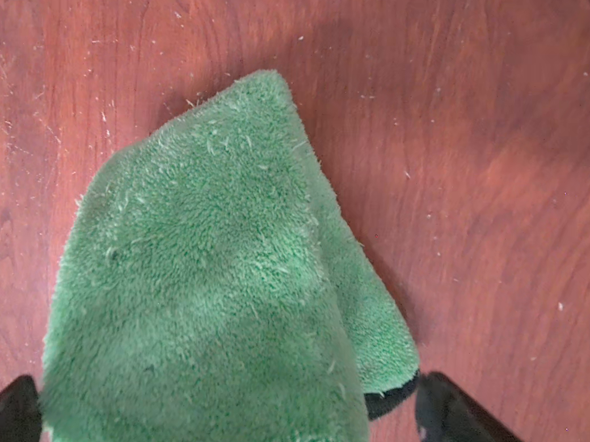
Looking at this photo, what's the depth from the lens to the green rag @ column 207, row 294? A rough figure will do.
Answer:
The green rag @ column 207, row 294 sits about 4 inches away.
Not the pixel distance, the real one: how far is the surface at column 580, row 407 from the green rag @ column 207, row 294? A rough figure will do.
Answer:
7 inches
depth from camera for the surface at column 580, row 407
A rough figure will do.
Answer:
Approximately 8 inches.
